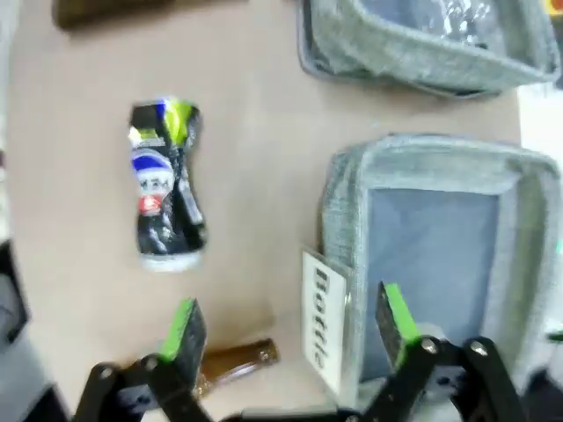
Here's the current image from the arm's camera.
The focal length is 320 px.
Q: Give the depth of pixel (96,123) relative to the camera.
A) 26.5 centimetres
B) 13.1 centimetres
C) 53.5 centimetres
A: A)
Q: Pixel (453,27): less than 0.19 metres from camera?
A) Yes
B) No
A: B)
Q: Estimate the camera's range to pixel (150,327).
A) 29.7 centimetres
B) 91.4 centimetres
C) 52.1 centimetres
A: A)
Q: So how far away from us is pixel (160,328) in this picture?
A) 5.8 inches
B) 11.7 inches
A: B)
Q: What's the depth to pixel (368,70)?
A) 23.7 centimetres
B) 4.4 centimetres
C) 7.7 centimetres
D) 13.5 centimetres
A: A)
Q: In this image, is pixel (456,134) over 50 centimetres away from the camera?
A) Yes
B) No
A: B)
